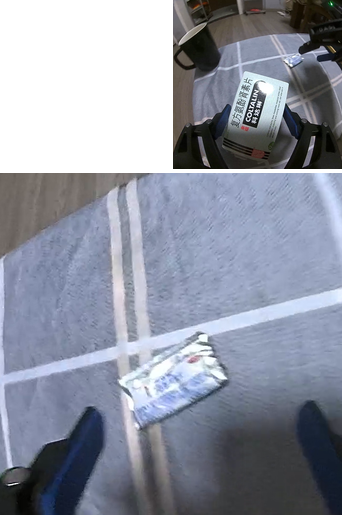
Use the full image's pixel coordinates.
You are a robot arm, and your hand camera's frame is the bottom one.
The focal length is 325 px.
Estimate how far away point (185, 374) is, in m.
0.16
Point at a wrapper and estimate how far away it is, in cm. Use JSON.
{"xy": [173, 380], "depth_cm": 16.2}
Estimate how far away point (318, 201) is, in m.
0.16
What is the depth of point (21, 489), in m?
0.07
